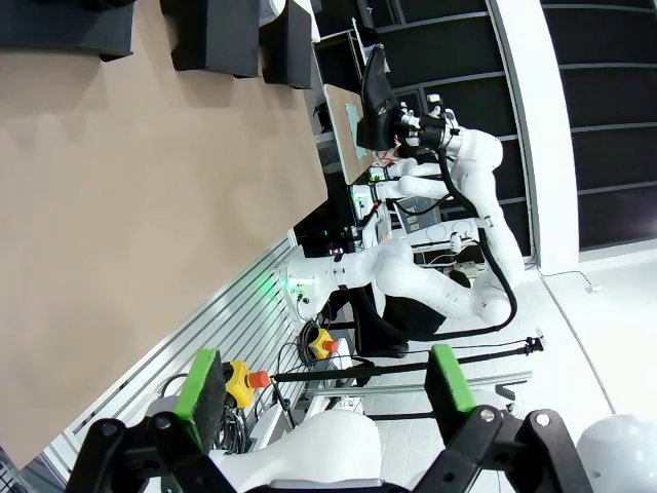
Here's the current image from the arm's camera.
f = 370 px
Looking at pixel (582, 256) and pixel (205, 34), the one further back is pixel (582, 256).
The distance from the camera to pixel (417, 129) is 91 cm.
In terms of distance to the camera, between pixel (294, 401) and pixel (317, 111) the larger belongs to pixel (317, 111).
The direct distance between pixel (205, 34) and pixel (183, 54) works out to 5 cm.
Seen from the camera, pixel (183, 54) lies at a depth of 53 cm.
